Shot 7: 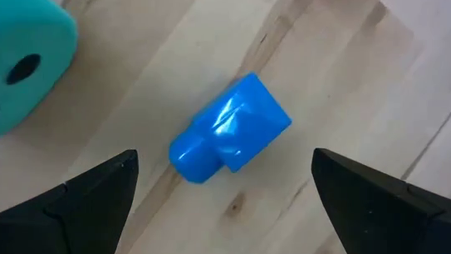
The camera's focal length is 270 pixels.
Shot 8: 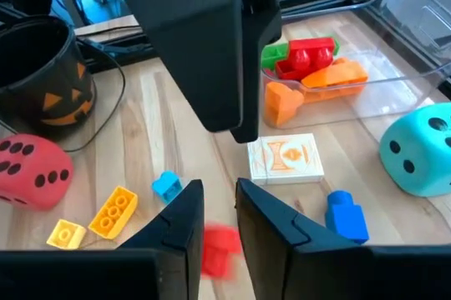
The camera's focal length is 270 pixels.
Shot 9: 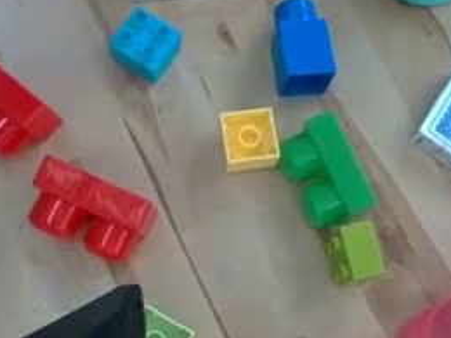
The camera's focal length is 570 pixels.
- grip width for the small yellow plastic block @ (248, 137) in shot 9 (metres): 0.032
